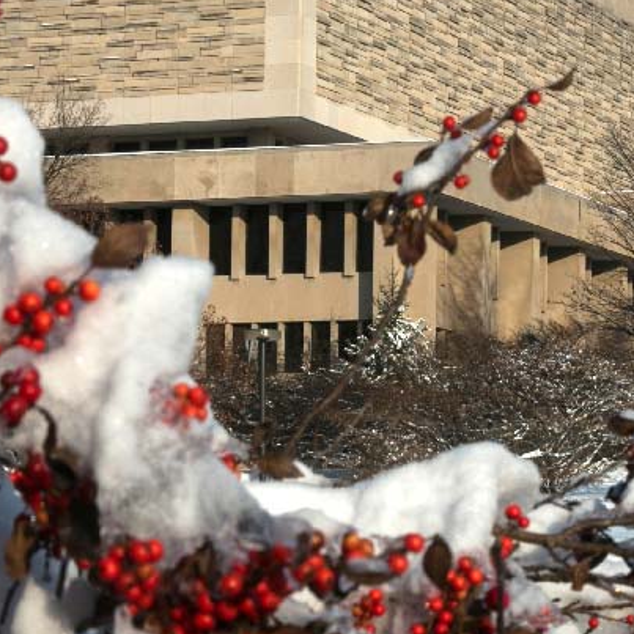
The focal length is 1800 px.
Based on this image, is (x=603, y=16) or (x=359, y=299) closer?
(x=359, y=299)

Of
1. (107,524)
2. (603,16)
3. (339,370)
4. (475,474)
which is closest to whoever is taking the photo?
(107,524)

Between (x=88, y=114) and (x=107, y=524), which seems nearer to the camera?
(x=107, y=524)

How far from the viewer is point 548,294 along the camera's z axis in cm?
4820

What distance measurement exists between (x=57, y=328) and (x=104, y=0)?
144 feet

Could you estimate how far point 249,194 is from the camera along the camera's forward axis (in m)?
42.2

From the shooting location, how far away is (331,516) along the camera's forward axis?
2.43 m

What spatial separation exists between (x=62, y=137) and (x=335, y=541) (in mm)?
37031

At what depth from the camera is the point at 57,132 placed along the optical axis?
38.9 m

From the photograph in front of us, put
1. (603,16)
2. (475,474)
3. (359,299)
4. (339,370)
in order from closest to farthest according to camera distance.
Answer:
1. (475,474)
2. (339,370)
3. (359,299)
4. (603,16)

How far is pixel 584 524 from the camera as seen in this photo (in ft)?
8.53

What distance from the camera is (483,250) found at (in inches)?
1714

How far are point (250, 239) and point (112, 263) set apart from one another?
41.7 m

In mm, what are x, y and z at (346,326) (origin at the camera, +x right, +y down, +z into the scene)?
(705, 223, 42440)

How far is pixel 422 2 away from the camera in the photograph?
46832 millimetres

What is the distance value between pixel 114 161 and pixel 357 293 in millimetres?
6487

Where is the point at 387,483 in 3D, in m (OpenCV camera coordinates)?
(0.10, 0.23, 2.51)

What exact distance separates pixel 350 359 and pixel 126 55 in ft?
37.9

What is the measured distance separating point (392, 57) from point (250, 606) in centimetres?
4438

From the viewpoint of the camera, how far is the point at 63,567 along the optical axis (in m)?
2.20

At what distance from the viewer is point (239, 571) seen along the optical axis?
197cm

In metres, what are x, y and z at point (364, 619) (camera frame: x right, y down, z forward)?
(0.06, 0.38, 2.24)

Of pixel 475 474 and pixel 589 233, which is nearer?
pixel 475 474
